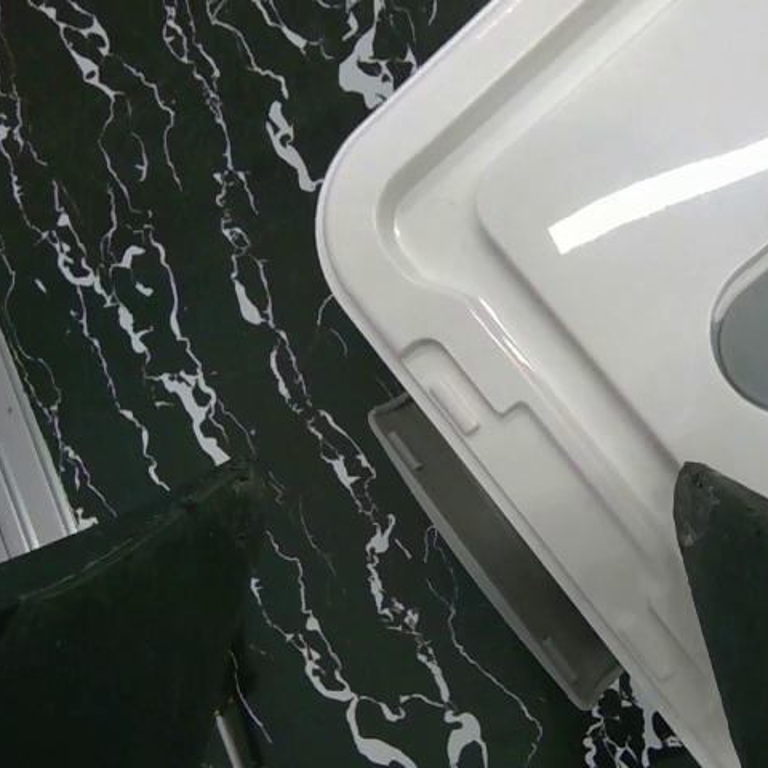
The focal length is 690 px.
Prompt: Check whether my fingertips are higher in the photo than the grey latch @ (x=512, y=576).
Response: Yes.

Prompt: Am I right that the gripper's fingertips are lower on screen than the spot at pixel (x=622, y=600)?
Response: No.

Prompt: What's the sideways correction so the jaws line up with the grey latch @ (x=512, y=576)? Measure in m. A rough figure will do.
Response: Estimate: 0.01 m right.

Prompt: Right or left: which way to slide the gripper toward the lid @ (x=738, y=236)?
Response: It's right for the lid @ (x=738, y=236).

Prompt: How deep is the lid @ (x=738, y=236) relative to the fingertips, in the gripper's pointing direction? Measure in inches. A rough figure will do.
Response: The lid @ (x=738, y=236): 2 in.

